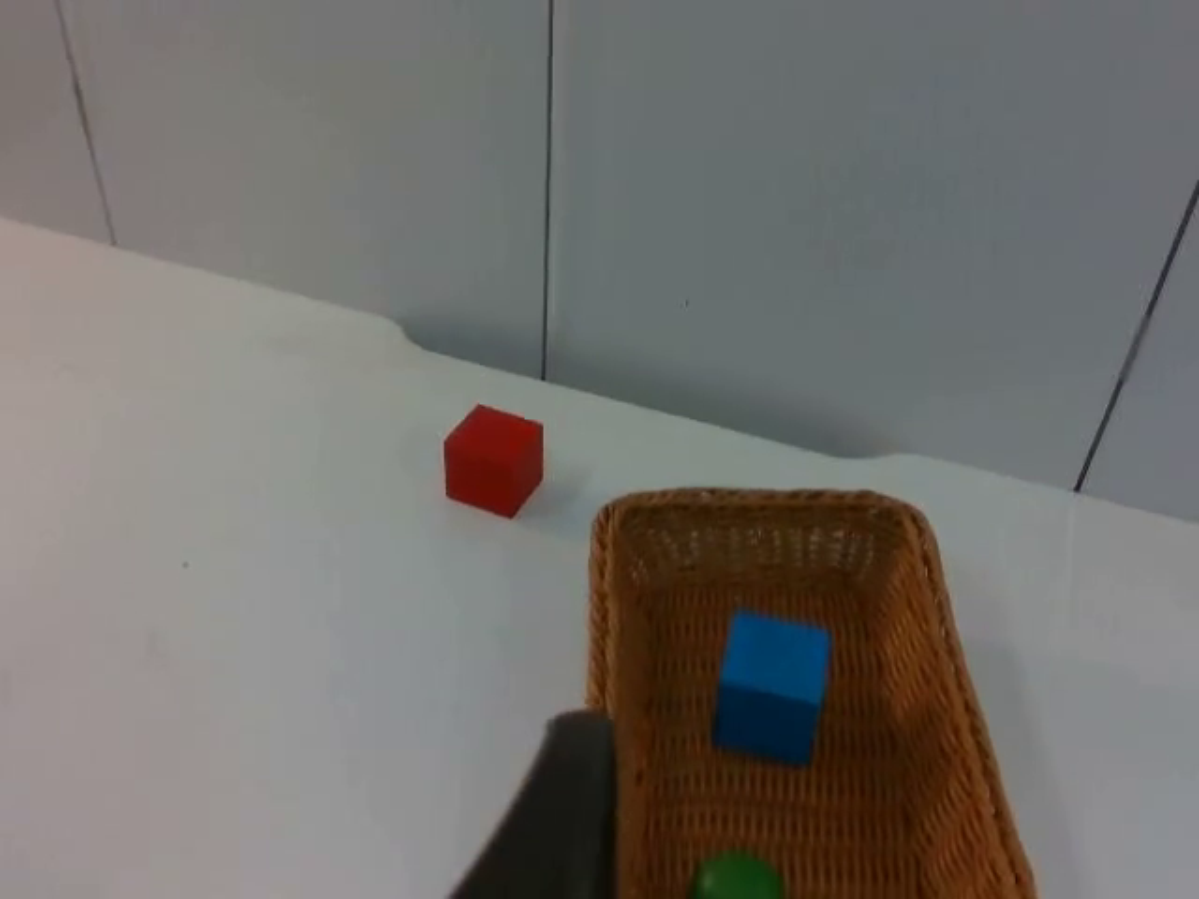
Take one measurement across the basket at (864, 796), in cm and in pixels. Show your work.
Real size ~ 18.8 cm
Edge pixels: (587, 694), (973, 694)
Apparent size = 973 - 587 = 386 px
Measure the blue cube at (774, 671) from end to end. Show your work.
Real size ~ 6.9 cm
Edge pixels: (758, 755), (785, 621)
Apparent size = sqrt((785 - 758)**2 + (755 - 621)**2) = 137 px
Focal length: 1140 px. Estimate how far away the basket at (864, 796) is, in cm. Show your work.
Distance = focal length * real size / apparent size = 1140 * 18.8 / 386 = 55.5 cm
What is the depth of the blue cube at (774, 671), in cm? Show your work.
Distance = focal length * real size / apparent size = 1140 * 6.9 / 137 = 57.4 cm
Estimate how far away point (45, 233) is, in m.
1.00
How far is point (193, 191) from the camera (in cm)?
91.8
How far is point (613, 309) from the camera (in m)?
0.83
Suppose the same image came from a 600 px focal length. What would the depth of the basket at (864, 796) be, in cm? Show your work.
Distance = focal length * real size / apparent size = 600 * 18.8 / 386 = 29.2 cm
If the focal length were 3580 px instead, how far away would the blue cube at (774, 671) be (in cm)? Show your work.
Distance = focal length * real size / apparent size = 3580 * 6.9 / 137 = 180.3 cm
